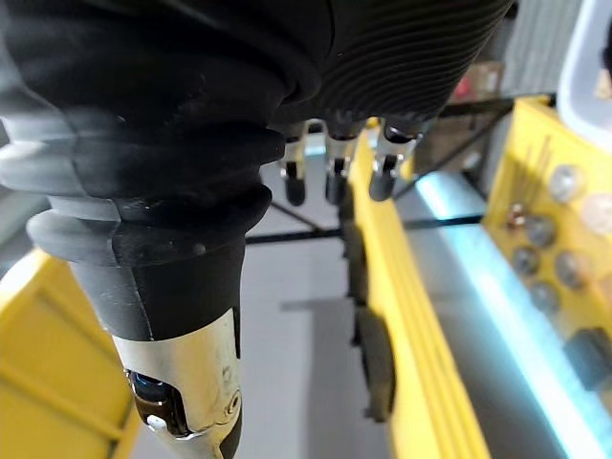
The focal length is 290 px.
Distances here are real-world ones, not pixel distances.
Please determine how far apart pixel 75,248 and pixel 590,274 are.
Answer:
0.867 m
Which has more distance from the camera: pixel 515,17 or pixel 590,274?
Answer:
pixel 515,17
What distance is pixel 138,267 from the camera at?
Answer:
0.063 m
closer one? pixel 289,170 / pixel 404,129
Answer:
pixel 404,129
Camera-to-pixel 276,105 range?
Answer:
0.066 m
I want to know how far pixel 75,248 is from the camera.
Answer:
0.057 m
